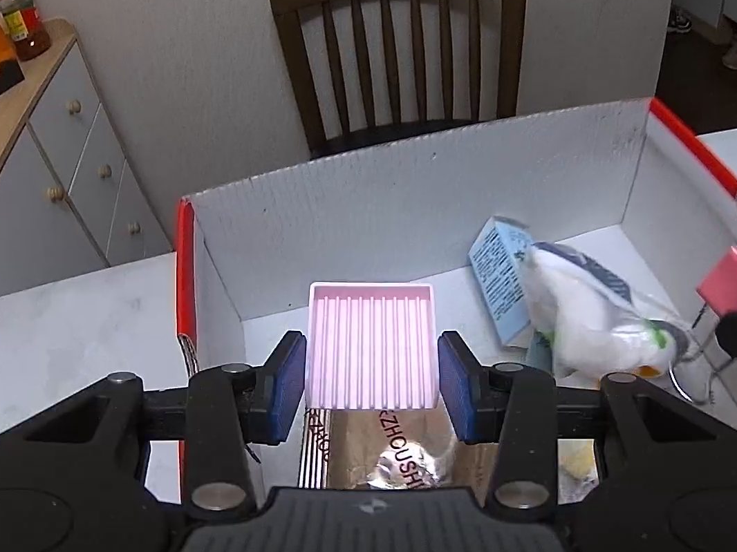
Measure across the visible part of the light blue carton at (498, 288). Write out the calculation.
Real size: about 7.1 cm
Edge pixels: (497, 335), (502, 217)
Size in pixels = sqrt((502 - 497)^2 + (335 - 217)^2) = 118 px
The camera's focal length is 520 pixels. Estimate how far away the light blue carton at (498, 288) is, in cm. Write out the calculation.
Depth = focal length * real size / size in pixels = 520 * 7.1 / 118 = 31.3 cm
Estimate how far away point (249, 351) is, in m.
0.306
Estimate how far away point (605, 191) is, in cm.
31.9
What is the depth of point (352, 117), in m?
1.045
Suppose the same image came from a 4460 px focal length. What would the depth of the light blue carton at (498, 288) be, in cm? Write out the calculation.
Depth = focal length * real size / size in pixels = 4460 * 7.1 / 118 = 268.4 cm
